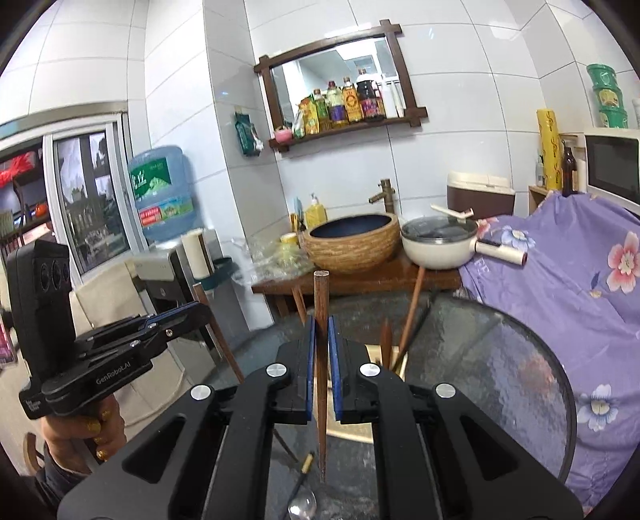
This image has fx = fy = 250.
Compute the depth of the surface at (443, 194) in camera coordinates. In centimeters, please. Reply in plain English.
In camera coordinates, the surface at (443, 194) has a depth of 102.6 cm.

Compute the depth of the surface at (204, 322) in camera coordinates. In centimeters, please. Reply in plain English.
In camera coordinates, the surface at (204, 322) has a depth of 17.1 cm.

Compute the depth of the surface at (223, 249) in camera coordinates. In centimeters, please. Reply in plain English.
In camera coordinates, the surface at (223, 249) has a depth of 104.4 cm.

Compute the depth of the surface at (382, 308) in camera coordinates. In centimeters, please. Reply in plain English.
In camera coordinates, the surface at (382, 308) has a depth of 65.6 cm.

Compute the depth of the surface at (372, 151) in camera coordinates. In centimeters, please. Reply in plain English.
In camera coordinates, the surface at (372, 151) has a depth of 106.3 cm.

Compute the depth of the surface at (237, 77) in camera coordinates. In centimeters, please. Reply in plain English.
In camera coordinates, the surface at (237, 77) has a depth of 89.8 cm.

